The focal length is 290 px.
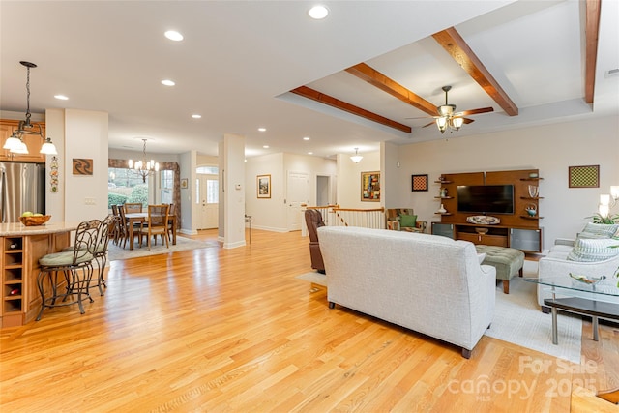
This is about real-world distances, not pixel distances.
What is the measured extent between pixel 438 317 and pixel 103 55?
4036mm

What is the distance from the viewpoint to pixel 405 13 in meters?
2.26

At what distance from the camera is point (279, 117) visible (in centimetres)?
529

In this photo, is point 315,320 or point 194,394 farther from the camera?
point 315,320

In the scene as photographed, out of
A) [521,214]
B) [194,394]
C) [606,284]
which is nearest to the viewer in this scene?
[194,394]

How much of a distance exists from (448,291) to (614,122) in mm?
5619

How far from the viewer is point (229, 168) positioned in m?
6.66

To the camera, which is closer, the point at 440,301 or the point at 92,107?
the point at 440,301

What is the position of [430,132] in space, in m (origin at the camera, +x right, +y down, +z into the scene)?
(2.86, -1.73, 6.78)

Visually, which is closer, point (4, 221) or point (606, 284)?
point (606, 284)

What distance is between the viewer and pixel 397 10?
87.7 inches

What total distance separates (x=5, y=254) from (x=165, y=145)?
601 cm

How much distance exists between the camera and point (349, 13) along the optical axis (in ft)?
7.50

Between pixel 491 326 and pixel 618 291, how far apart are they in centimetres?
110

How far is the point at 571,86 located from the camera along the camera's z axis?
14.5 ft

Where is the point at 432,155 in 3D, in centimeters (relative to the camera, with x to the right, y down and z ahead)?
(314, -130, 731)

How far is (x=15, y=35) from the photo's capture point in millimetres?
2609

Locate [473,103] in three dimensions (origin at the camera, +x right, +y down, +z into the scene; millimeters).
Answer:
(2963, -1871, 5195)

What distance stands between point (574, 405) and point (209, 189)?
10.2 meters

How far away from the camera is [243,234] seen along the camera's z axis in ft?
23.1

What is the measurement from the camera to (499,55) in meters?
3.41

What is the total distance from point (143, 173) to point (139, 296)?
5839mm

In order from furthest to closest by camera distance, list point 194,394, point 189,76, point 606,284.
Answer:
point 189,76 → point 606,284 → point 194,394
